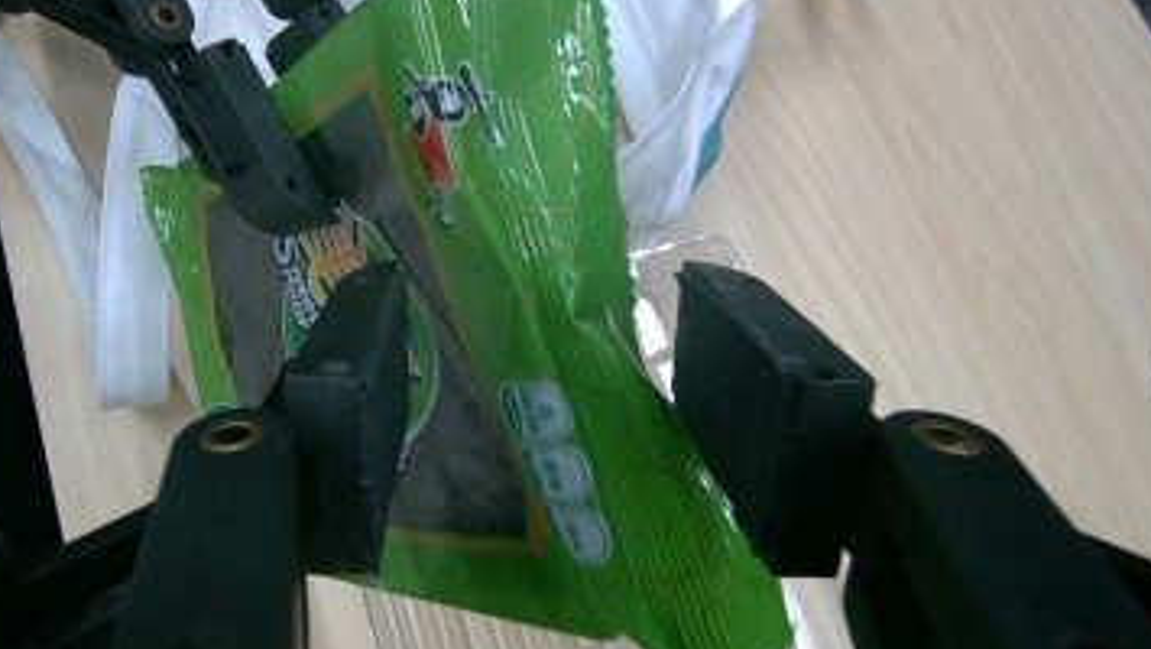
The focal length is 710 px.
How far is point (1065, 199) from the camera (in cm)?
35.9
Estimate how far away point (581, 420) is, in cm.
10.3
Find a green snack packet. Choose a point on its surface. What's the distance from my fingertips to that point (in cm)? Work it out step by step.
Where the fingertips would meet: pixel (537, 313), depth ≈ 11.2 cm
Green snack packet: pixel (562, 527), depth ≈ 10.7 cm
Ahead = object depth − fingertip depth = 10.7 − 11.2 = -0.5 cm
Right of the fingertips ≈ 0.3 cm
Down from the fingertips ≈ 3.2 cm
Distance = √(ahead² + right² + down²) = √((-0.5)² + 0.3² + 3.2²) = 3.3 cm
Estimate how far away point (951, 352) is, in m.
0.332
